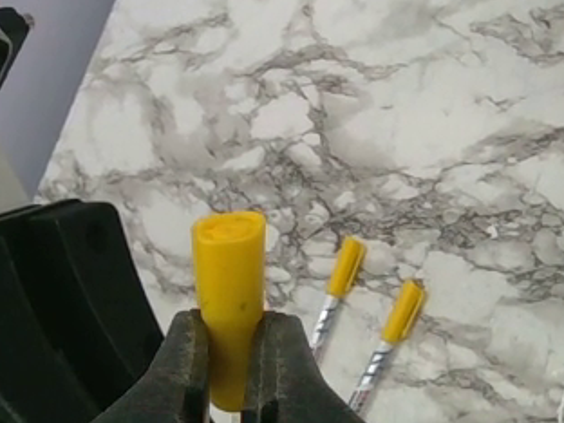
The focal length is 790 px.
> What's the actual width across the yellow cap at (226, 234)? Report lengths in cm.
1.0 centimeters
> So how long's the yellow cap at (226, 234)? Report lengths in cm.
3.3 centimeters
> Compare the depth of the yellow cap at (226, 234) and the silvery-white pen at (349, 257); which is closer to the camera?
The yellow cap
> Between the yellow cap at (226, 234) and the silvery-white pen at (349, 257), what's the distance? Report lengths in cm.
39.7 centimeters
